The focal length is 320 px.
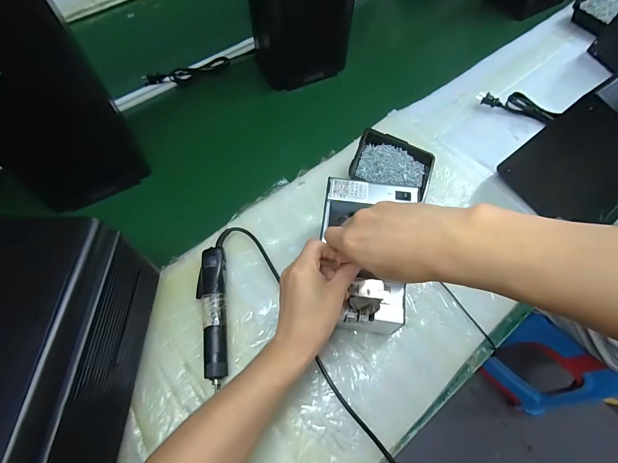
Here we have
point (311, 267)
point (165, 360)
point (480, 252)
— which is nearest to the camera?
point (480, 252)

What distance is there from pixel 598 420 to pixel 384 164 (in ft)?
3.98

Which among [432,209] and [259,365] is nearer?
[432,209]

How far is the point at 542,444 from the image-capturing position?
107.4 centimetres

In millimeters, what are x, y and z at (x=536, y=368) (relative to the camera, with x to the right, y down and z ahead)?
(756, 460, 1090)

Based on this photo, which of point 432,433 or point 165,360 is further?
point 432,433

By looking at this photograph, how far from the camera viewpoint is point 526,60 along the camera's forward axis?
84.3 cm

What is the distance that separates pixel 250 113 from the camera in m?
0.78

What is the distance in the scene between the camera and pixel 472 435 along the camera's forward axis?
1.08 meters

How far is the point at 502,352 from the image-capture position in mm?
1165

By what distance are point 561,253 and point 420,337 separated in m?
0.34

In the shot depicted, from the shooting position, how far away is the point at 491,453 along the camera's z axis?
1066 mm

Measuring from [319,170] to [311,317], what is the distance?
378mm

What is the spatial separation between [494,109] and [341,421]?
705mm

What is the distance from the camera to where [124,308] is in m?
0.39

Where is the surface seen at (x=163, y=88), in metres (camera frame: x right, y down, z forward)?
(-0.336, -0.327, 0.739)

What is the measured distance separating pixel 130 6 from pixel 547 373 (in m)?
1.71

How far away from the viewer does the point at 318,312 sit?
32.4 cm

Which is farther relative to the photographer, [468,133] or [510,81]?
[510,81]

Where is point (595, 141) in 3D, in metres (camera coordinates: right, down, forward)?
(0.409, -0.128, 0.483)

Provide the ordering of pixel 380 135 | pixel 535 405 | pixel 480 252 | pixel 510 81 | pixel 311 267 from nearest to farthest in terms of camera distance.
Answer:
pixel 480 252
pixel 311 267
pixel 380 135
pixel 510 81
pixel 535 405

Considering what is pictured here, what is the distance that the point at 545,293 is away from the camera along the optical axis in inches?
7.55

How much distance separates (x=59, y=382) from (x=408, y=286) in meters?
0.46
